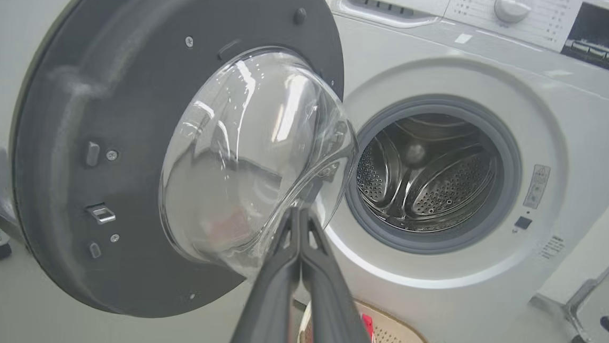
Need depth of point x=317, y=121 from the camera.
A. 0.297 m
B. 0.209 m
A

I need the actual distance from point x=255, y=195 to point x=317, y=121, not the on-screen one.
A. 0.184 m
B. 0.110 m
B

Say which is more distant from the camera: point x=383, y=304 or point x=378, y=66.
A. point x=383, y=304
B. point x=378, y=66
A

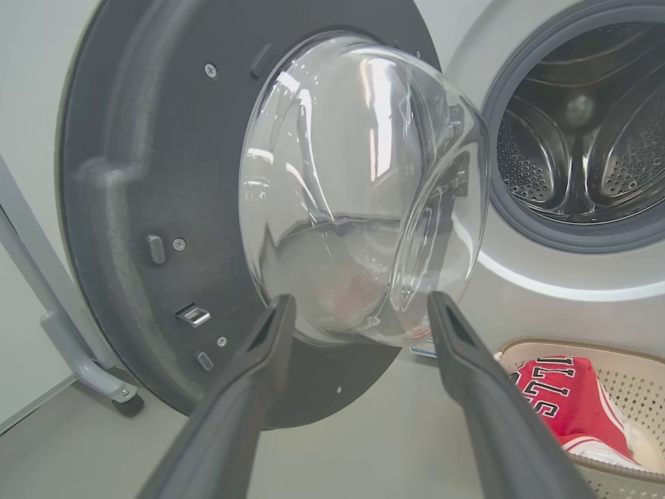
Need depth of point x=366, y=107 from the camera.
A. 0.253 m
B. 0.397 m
A

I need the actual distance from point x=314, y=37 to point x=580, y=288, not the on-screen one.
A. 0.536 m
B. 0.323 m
A

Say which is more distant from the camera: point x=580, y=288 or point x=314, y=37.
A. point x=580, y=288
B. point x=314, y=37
A

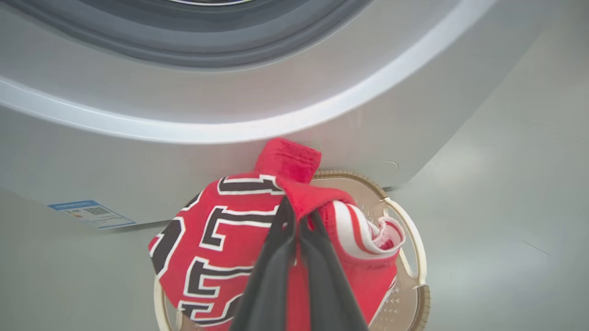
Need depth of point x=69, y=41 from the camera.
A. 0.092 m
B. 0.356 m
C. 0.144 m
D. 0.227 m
C

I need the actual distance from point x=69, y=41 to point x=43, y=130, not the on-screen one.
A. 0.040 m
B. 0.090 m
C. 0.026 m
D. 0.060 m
B

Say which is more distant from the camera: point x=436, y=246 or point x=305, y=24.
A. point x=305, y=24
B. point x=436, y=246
B

